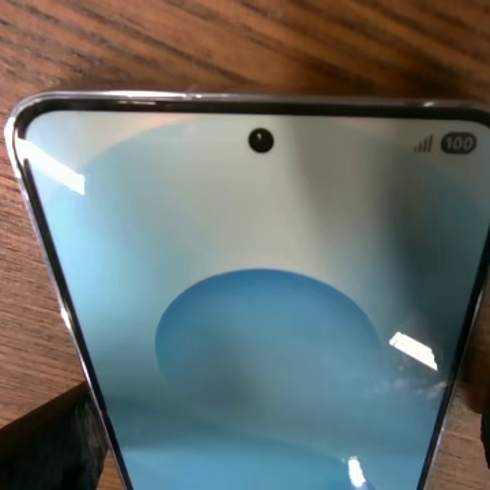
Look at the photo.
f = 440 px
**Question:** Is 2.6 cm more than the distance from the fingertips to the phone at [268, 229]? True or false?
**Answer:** False.

